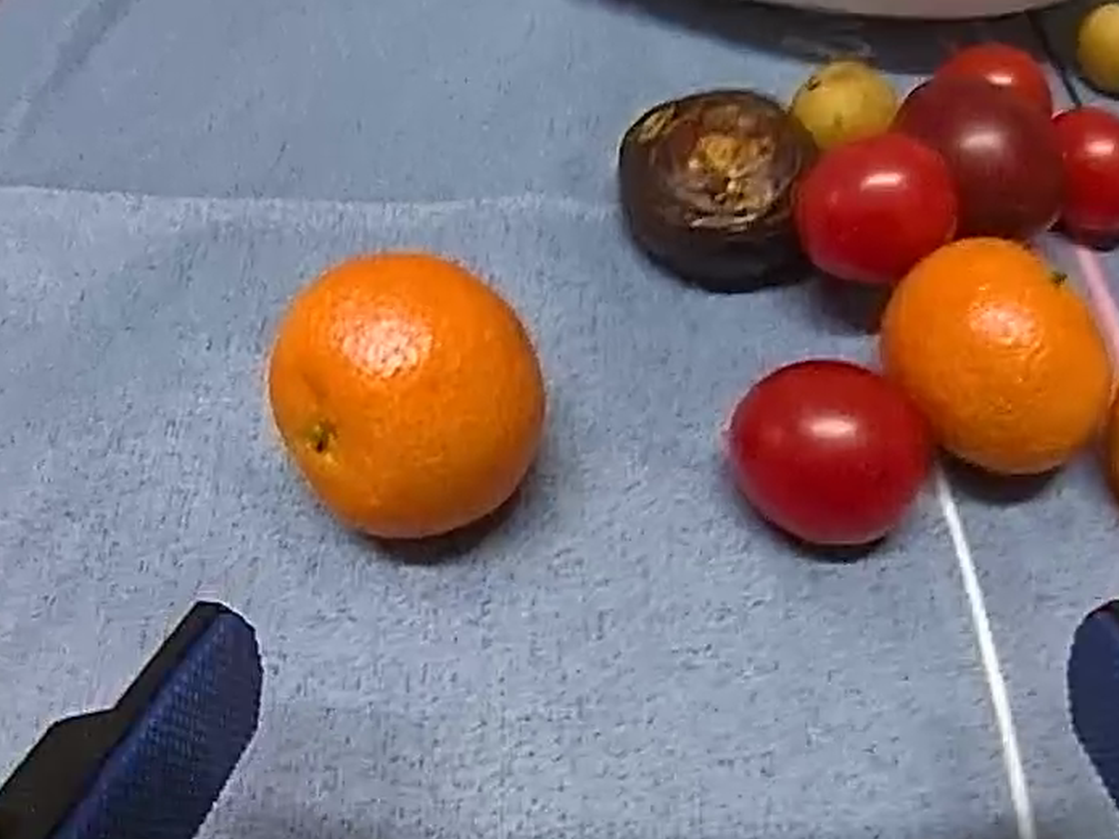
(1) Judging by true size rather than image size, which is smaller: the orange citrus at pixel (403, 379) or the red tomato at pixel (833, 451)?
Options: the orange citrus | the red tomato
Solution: the red tomato
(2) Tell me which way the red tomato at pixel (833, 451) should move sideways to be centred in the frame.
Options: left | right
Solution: left
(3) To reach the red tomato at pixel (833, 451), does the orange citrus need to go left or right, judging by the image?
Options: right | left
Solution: right
